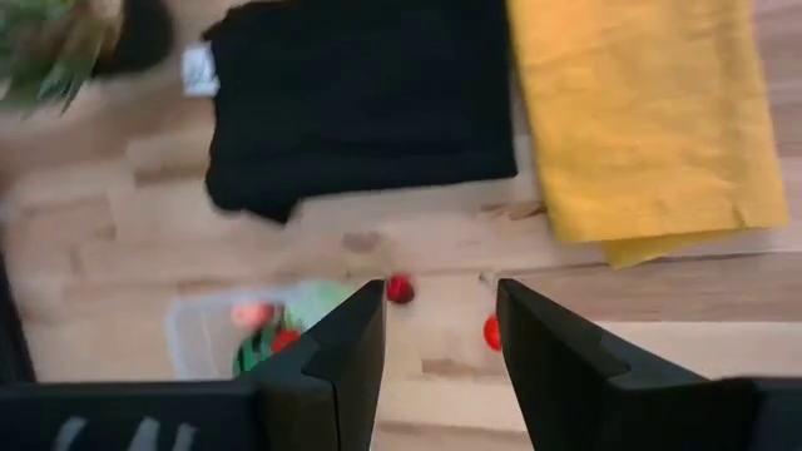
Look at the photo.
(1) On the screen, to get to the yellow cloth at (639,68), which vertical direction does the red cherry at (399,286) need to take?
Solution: Up.
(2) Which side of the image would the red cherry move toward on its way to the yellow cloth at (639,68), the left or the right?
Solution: Right.
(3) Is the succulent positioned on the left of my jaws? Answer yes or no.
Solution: Yes.
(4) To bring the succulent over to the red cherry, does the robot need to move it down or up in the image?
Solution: Down.
